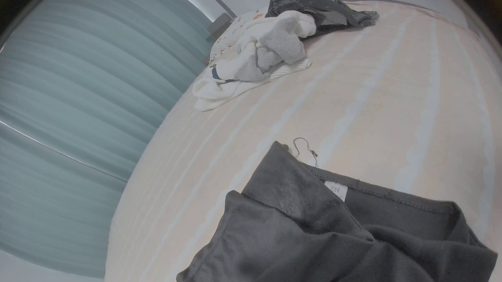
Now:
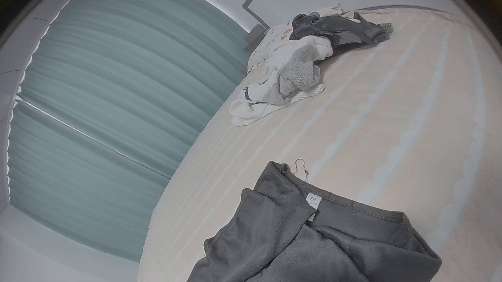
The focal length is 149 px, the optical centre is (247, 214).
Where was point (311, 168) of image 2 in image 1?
[320, 149]
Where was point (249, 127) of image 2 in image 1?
[217, 110]
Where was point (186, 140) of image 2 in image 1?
[143, 137]
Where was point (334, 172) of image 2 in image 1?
[354, 152]
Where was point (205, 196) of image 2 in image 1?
[168, 198]
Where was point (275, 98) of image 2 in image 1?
[251, 73]
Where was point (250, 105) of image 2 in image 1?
[218, 84]
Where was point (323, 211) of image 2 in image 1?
[353, 205]
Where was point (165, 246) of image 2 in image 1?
[127, 263]
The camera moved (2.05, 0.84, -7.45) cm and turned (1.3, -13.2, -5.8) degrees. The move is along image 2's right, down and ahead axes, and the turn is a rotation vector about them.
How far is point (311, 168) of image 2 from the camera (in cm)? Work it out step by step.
Same point in image 1: (320, 149)
Lens distortion: too large to triangulate
Depth ≈ 18.9 cm
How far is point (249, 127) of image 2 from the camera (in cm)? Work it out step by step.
Same point in image 1: (217, 110)
Lens distortion: too large to triangulate
Depth ≈ 39.7 cm
